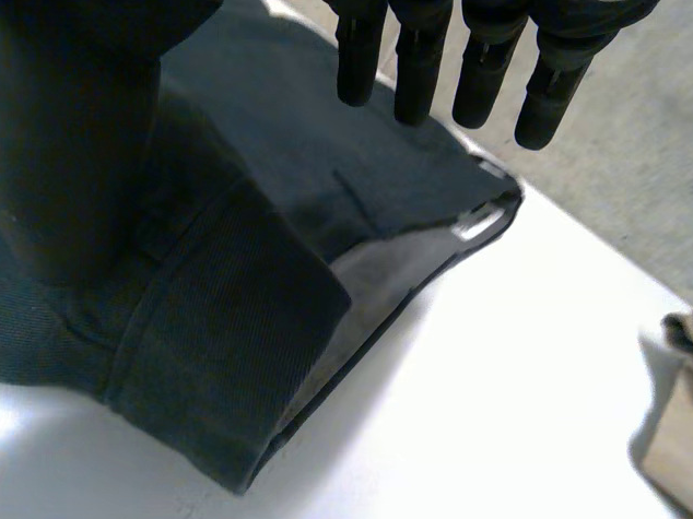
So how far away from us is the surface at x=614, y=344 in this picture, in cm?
32.0 cm
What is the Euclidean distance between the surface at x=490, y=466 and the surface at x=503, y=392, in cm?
4.7 cm
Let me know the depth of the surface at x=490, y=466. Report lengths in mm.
179 mm
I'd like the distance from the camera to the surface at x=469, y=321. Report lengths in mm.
251 mm
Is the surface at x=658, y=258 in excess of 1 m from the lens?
No
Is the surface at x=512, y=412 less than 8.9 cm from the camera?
No
